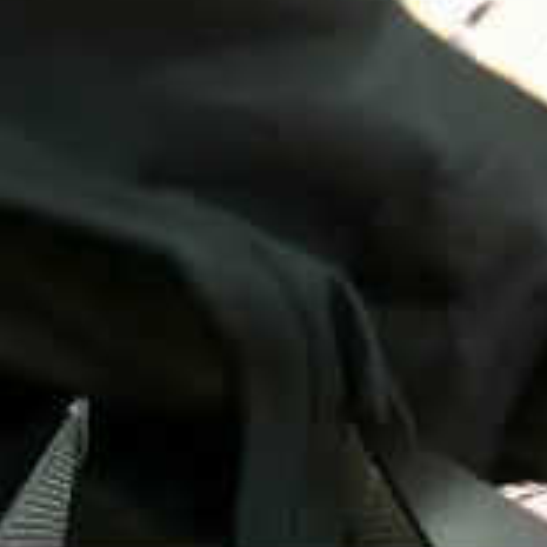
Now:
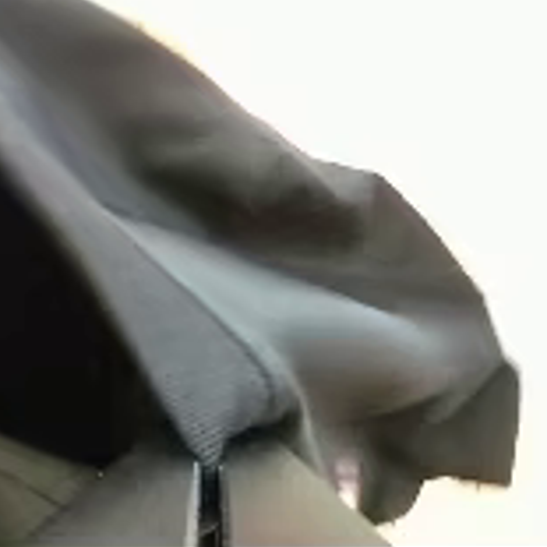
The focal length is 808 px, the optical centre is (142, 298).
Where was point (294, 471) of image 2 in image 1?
on the gripper
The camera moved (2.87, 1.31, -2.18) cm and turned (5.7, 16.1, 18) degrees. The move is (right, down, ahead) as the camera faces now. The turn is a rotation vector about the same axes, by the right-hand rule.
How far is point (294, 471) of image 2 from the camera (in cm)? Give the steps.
In image 1: it moves with the camera, so can't triangulate
Depth: about 13.0 cm
